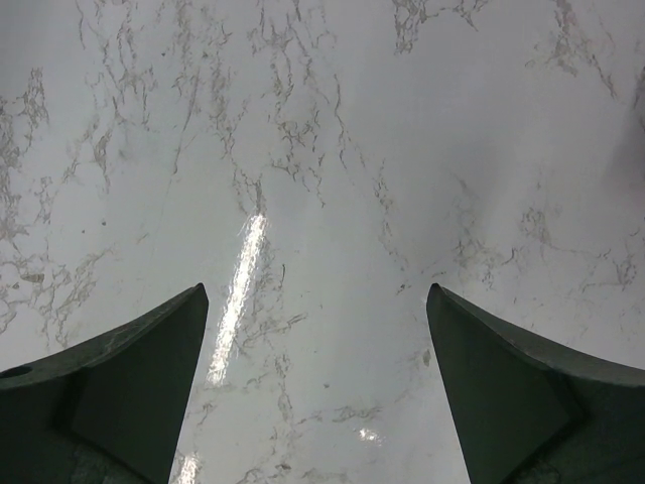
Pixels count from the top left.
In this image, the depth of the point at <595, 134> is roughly 260mm.
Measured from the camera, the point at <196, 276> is 326mm away.
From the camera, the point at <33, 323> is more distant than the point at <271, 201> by 55mm.
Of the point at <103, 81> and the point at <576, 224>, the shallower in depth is the point at <576, 224>.
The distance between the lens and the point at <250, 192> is 311mm.
